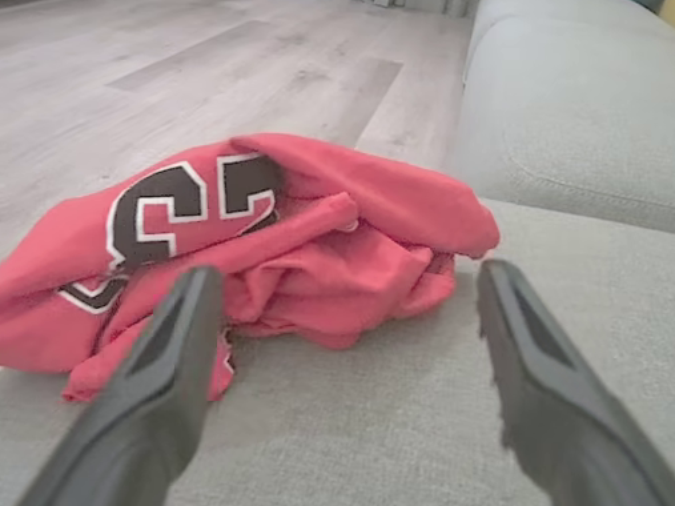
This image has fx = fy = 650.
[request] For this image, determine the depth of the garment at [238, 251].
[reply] Maybe 0.286 m.
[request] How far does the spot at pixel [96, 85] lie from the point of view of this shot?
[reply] I'd estimate 1.787 m.
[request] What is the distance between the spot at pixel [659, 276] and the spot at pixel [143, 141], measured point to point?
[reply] Close to 1.263 m.
